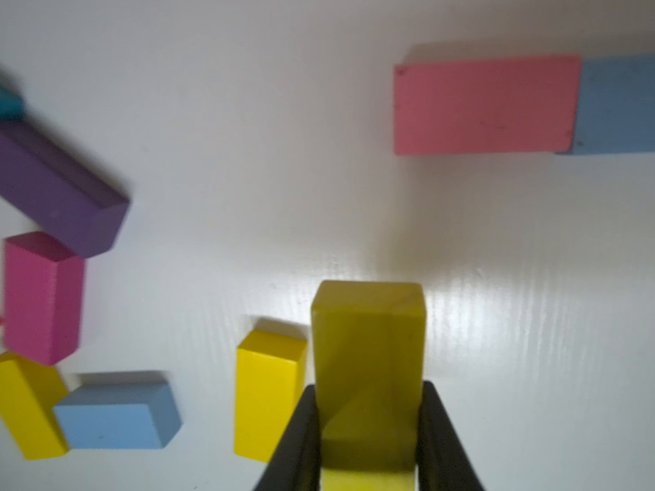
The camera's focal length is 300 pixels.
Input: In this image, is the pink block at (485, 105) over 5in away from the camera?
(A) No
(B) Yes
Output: A
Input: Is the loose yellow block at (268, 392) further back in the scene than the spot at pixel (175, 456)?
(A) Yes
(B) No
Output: B
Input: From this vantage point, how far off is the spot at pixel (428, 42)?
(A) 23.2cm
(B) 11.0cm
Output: B
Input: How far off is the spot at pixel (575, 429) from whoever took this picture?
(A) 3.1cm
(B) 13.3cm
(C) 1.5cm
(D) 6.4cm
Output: B
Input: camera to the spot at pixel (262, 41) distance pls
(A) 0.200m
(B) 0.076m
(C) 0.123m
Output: C
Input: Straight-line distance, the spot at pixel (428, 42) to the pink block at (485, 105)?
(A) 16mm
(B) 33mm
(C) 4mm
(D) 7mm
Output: B
